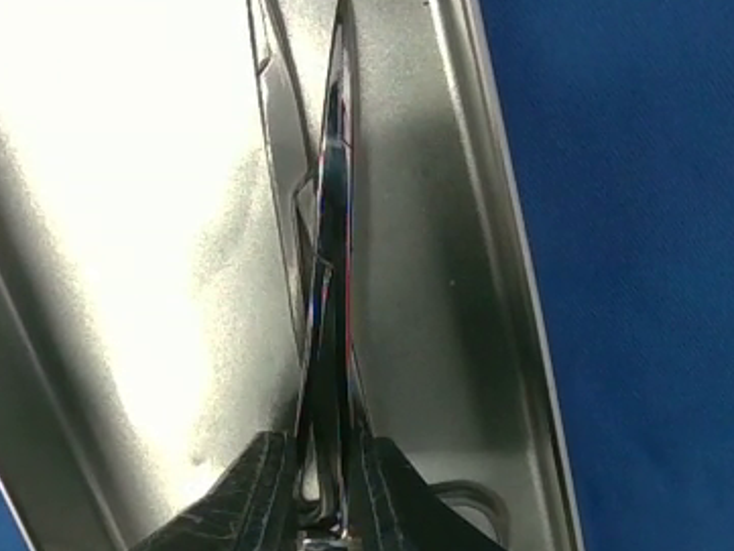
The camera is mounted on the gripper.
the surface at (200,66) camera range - 13.2 centimeters
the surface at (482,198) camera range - 14.0 centimeters
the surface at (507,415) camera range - 15.3 centimeters
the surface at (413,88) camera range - 13.4 centimeters
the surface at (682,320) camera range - 14.7 centimeters
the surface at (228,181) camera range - 13.7 centimeters
